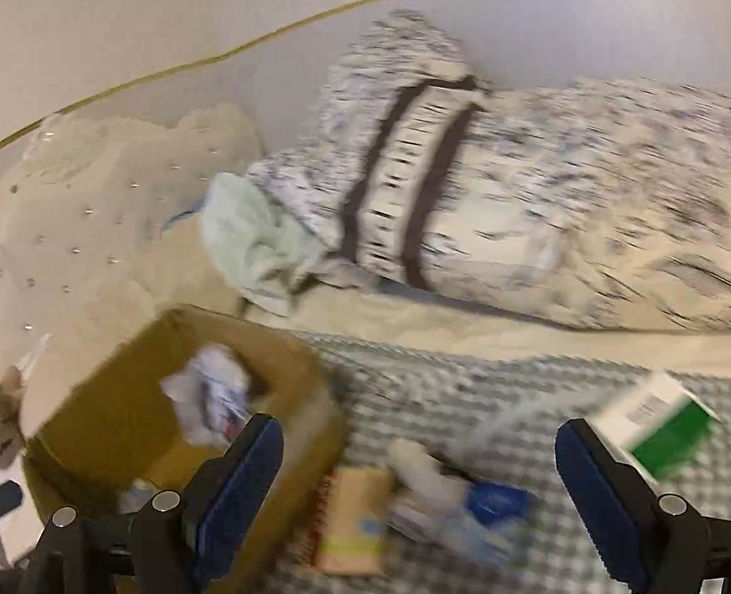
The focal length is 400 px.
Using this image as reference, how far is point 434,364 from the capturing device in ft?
1.548

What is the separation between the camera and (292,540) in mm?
317

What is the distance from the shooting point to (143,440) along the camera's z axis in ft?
1.328

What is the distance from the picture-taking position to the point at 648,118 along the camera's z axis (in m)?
0.463

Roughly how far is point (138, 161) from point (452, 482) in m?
1.348

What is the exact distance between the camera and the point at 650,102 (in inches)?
19.00

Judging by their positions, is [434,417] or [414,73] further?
[414,73]

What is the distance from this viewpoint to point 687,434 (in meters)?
0.217

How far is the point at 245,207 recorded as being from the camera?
683 mm

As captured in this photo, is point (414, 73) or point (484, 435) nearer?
point (484, 435)

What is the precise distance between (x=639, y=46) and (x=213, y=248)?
113.3 cm

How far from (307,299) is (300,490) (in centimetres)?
41.7

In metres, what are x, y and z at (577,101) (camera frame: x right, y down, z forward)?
(0.343, -0.336, 0.544)

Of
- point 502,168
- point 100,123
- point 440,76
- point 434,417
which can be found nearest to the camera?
point 434,417

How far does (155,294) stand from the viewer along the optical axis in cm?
60.4

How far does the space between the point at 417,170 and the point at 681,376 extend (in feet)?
1.328

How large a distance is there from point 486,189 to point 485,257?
84 millimetres

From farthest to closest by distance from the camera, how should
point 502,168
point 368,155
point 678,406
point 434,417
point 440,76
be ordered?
point 440,76, point 368,155, point 502,168, point 434,417, point 678,406

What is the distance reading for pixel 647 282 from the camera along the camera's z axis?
37.2 cm

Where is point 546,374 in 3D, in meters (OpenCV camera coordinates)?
(0.199, 0.086, 0.405)

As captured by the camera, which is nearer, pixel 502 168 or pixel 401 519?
pixel 401 519

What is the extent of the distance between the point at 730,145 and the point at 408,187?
557 mm

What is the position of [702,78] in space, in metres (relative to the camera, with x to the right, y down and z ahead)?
(0.864, -0.610, 0.657)
